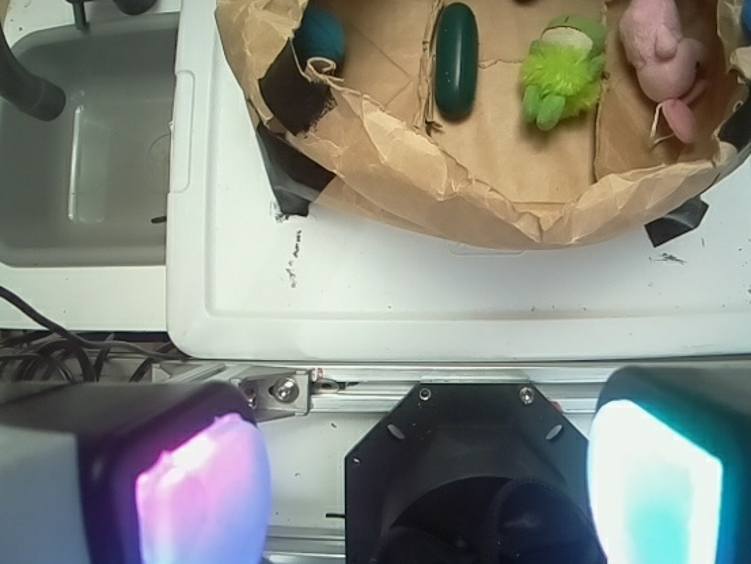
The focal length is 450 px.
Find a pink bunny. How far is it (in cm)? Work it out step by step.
Pixel: (662, 42)
Endpoints: (629, 62), (701, 45)
Size in pixels = sqrt((701 - 629)^2 + (62 - 45)^2) = 74 px
Actual size: about 4.1 cm
Distance = focal length * actual size / size in pixels = 450 * 4.1 / 74 = 24.9 cm
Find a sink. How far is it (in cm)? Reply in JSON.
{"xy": [97, 148], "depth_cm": 36.4}
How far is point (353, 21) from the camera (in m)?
0.291
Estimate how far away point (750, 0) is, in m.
0.179
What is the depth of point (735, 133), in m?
0.157
